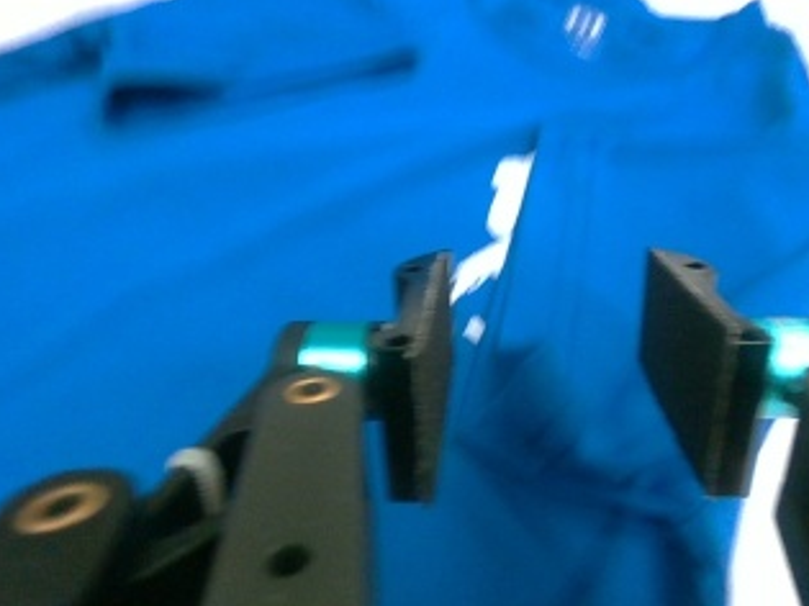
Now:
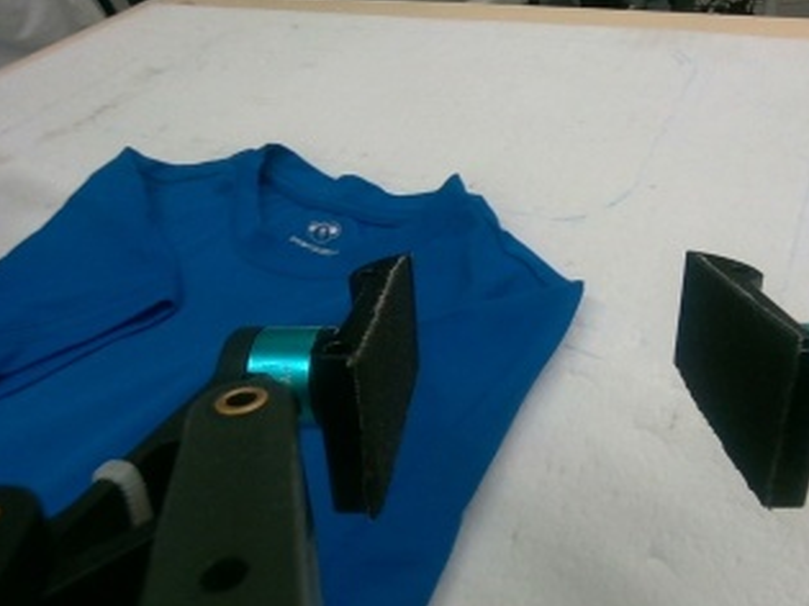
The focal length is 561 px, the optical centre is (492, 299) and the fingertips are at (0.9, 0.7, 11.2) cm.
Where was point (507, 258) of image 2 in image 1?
out of view
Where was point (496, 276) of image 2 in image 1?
[798, 120]
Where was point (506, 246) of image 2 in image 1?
out of view
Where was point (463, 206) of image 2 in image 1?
[764, 36]
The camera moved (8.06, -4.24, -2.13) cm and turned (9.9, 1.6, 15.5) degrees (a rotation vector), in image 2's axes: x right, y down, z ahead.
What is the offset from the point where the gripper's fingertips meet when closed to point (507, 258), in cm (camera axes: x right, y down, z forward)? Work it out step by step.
Same point in image 1: out of view, so can't triangulate
Depth by eye ≈ 22.6 cm
Right of the camera = (x - centre x) × depth / focal length = (507 - 492) × 22.6 / 561 = 0.6 cm
Down from the camera = (y - centre y) × depth / focal length = (258 - 299) × 22.6 / 561 = -1.7 cm
From the fingertips = (right, down, depth) - fingertips = (0.6, -1.7, 22.6) - (0.9, 0.7, 11.2) = (-0.3, -2.4, 11.4) cm
Between the fingers? no
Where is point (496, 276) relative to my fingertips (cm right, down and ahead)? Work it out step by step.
Same point in image 1: (798, 120)
Lens distortion: small
Without the rotation = (798, 120) rotated by (-9.9, -1.6, -15.5) degrees = (721, 155)
Shift in x = 721 - 496 = 225 px
Pixels from centre = 721 - 492 = 229 px
Depth = (focal length × move right - pixels from centre × move ahead) / shift = (561 × 8.06 - 229 × (-2.13)) / 225 = (4521.66 - (-487.77)) / 225 = 5009.43 / 225 = 22.3 cm
Right of the camera = (x - centre x) × depth / focal length = (496 - 492) × 22.3 / 561 = 0.2 cm
Down from the camera = (y - centre y) × depth / focal length = (276 - 299) × 22.3 / 561 = -0.9 cm
From the fingertips = (right, down, depth) - fingertips = (0.2, -0.9, 22.3) - (0.9, 0.7, 11.2) = (-0.7, -1.6, 11.1) cm
Between the fingers? no
